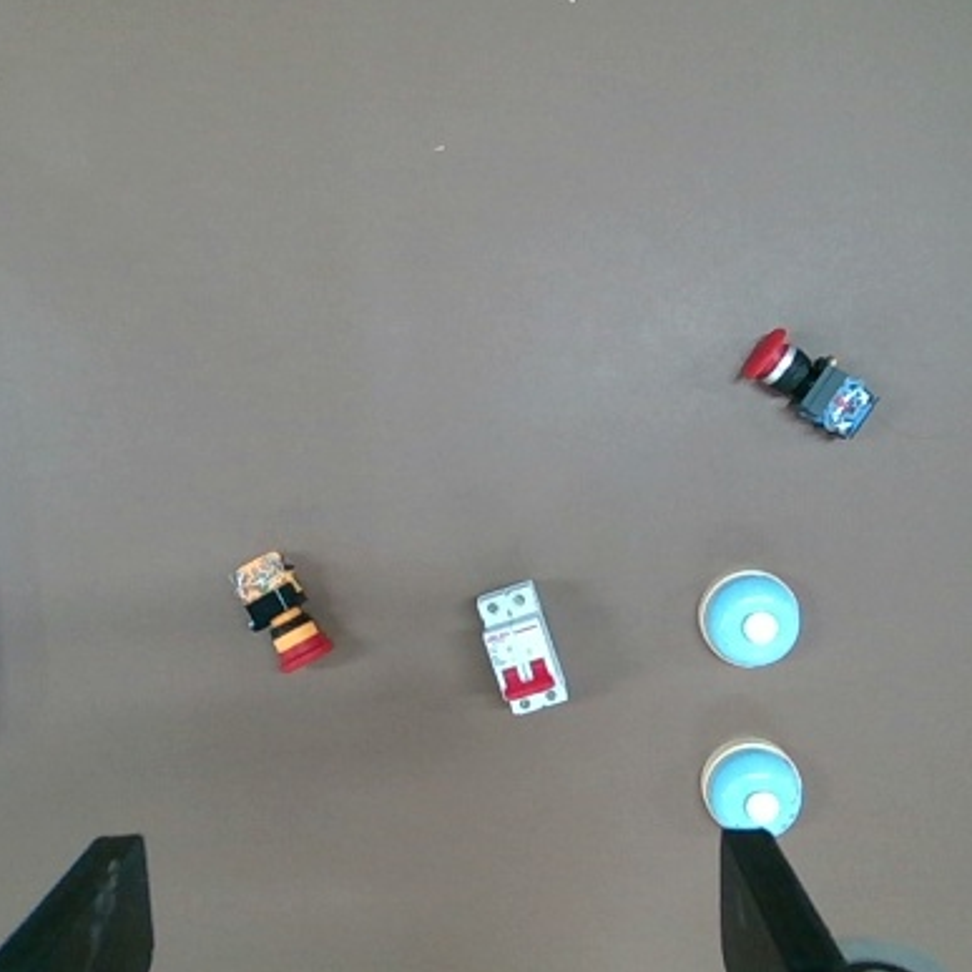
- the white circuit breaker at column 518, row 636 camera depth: 58.7 centimetres.
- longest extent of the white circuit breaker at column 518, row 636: 7.7 centimetres.
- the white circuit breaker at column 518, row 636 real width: 3.8 centimetres.
